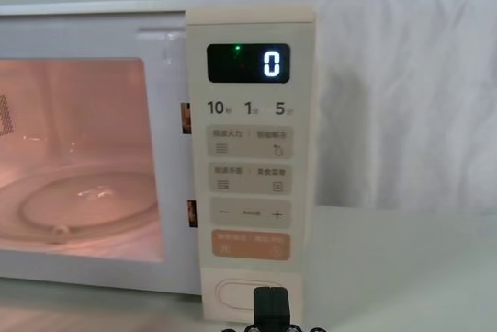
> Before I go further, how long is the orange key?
6 cm
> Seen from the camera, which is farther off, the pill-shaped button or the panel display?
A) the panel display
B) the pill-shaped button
B
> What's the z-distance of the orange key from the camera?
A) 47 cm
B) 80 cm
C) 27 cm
C
